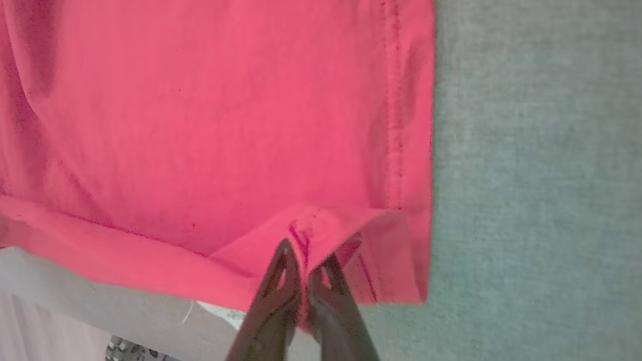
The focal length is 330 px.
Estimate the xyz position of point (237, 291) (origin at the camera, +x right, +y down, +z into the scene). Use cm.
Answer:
(-4.3, 5.7, 16.2)

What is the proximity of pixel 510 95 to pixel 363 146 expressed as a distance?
0.054 m

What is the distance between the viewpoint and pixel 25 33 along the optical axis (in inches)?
8.15

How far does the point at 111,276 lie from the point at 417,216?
0.641 ft

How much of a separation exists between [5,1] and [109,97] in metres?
0.100

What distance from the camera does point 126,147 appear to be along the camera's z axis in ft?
0.633

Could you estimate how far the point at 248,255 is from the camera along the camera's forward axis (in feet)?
0.549

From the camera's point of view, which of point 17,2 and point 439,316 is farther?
point 17,2

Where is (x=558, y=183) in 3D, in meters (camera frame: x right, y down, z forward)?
(0.083, 0.001, 0.120)

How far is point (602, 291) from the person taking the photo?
12.0cm

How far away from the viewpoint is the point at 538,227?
124 mm

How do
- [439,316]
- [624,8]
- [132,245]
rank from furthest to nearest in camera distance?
[132,245] → [439,316] → [624,8]

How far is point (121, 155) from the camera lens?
19.6cm

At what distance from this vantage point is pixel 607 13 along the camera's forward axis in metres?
0.109

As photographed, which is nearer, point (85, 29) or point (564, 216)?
point (564, 216)

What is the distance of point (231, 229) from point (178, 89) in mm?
78

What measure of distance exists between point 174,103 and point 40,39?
123mm

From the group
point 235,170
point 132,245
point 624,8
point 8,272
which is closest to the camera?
point 624,8

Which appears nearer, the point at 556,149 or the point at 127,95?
the point at 556,149

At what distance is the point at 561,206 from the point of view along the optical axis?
0.121 metres

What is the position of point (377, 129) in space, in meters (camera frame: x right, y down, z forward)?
(0.023, -0.020, 0.138)

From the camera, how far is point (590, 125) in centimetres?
11.4

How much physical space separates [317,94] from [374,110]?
1.04 inches
